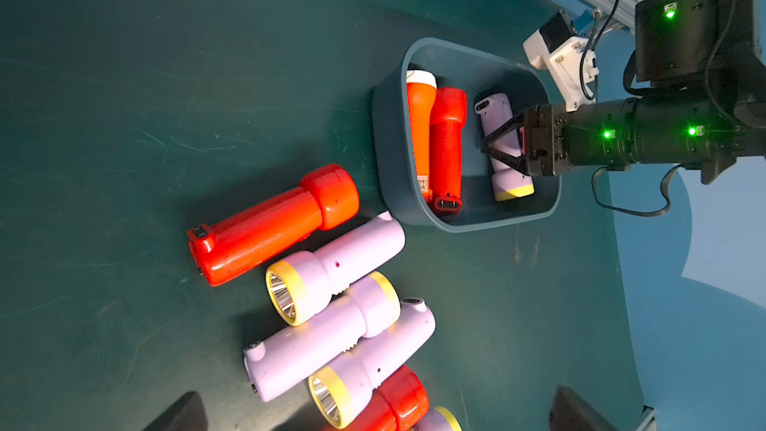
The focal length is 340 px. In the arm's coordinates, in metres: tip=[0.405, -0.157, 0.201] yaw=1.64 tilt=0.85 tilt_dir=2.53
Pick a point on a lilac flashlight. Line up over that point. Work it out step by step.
Lilac flashlight: pixel (496, 111)
Where the gripper would land: (222, 301)
Offset right in the picture: about 0.295 m
Offset up in the picture: about 0.189 m
Picture right, in the arm's axes = (cos(yaw), sin(yaw)) = (cos(1.64), sin(1.64)) = (-0.069, 0.998)
Picture up, in the arm's axes = (-sin(yaw), cos(yaw)) = (-0.998, -0.069)
Move = offset right * picture right + offset up * picture up = 0.295 * (-0.069, 0.998) + 0.189 * (-0.998, -0.069) = (-0.209, 0.281) m
New position = tip + move = (0.405, -0.157) + (-0.209, 0.281) = (0.196, 0.124) m
Length of the move = sqrt((-0.209)^2 + 0.281^2) = 0.350 m
Lined up already (within 0.02 m)? 0.350 >= 0.02, so no
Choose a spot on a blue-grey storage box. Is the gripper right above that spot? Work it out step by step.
Blue-grey storage box: pixel (384, 145)
Where the gripper would land: (222, 301)
Offset right in the picture: about 0.128 m
Offset up in the picture: about 0.124 m
Picture right, in the arm's axes = (cos(yaw), sin(yaw)) = (cos(1.64), sin(1.64)) = (-0.069, 0.998)
Picture up, in the arm's axes = (-sin(yaw), cos(yaw)) = (-0.998, -0.069)
Move = offset right * picture right + offset up * picture up = 0.128 * (-0.069, 0.998) + 0.124 * (-0.998, -0.069) = (-0.133, 0.119) m
New position = tip + move = (0.405, -0.157) + (-0.133, 0.119) = (0.272, -0.038) m
Length of the move = sqrt((-0.133)^2 + 0.119^2) = 0.178 m
Lined up (within 0.02 m)? 0.178 >= 0.02, so no
